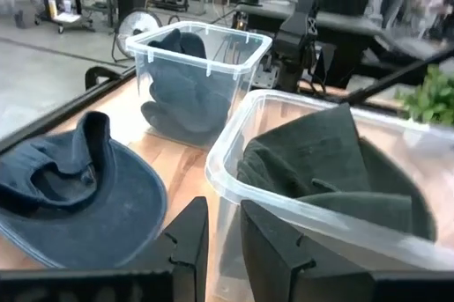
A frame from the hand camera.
- Would you need to slide right to line up with the cap at (68,207)? Write 1 for yes and 0 for no.
- 0
- Compute the depth of the cap at (68,207) in camera coordinates.
- Depth: 0.326 metres.
